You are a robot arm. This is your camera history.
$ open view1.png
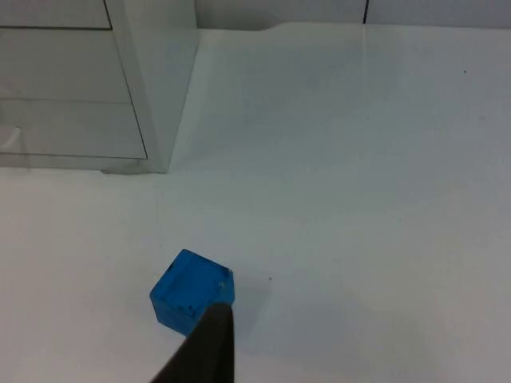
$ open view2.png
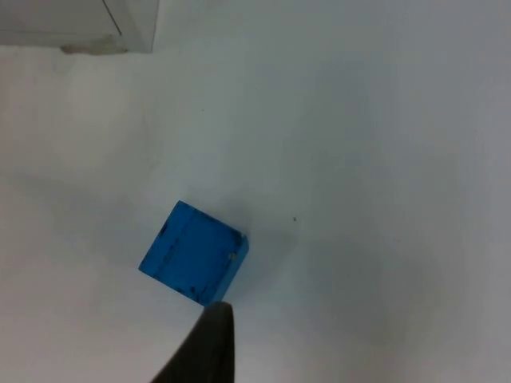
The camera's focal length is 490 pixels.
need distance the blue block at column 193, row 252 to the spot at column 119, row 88 16.0 centimeters
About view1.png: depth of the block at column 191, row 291 38.0 centimeters
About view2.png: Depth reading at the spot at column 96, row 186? 35.7 centimeters
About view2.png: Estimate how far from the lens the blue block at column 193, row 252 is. 29.2 centimeters
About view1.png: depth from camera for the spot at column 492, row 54 65.8 centimeters
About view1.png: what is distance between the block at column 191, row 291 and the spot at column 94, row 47 21.8 centimeters
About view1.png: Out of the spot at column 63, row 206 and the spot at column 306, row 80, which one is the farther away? the spot at column 306, row 80
